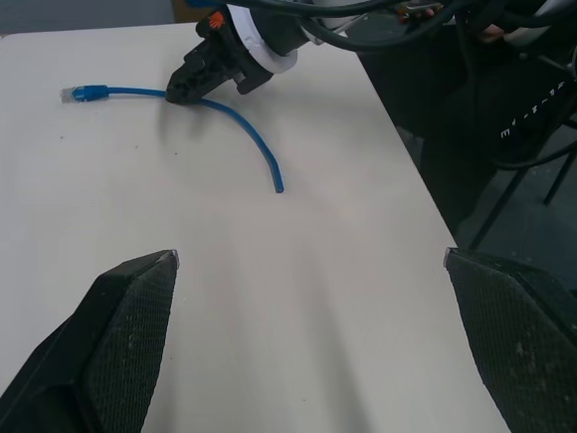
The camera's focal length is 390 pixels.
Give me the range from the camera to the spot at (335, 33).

I'd estimate 238 mm.

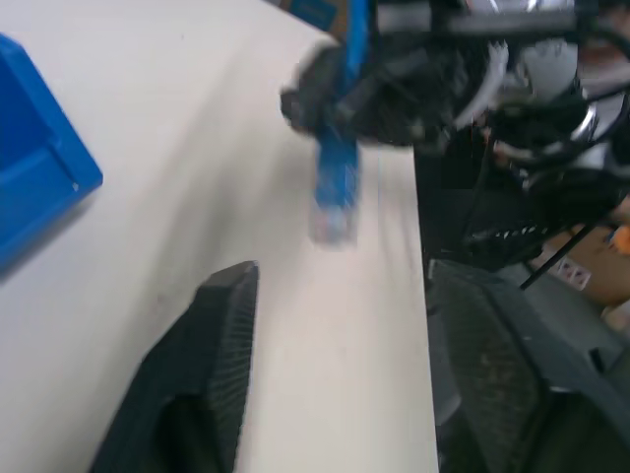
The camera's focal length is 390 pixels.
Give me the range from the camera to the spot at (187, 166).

I'd estimate 267 mm.

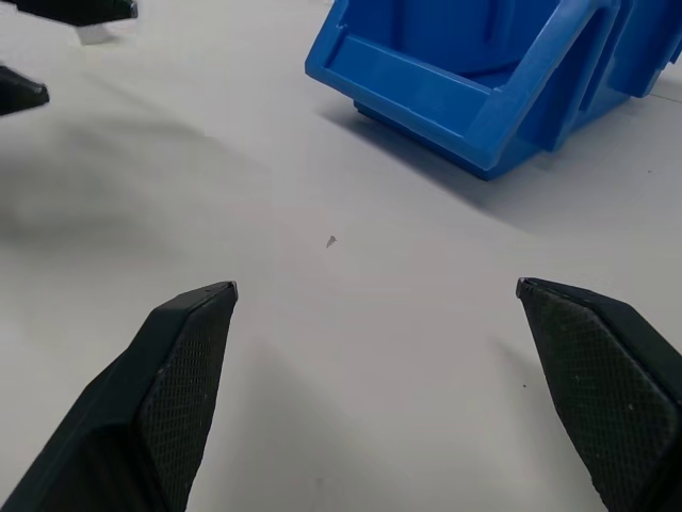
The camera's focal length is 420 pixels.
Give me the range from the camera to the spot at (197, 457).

I'd estimate 76 mm.

